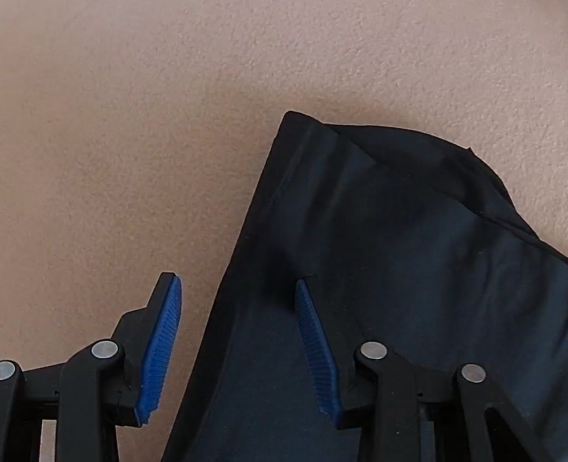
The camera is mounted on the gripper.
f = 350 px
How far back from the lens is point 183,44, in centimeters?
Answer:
18.0 cm
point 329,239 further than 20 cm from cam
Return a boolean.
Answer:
False
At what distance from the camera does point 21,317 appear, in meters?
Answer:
0.160 m
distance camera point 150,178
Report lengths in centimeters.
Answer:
16.6 cm
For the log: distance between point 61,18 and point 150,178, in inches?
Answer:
7.3 in
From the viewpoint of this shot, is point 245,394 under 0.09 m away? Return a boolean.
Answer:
False
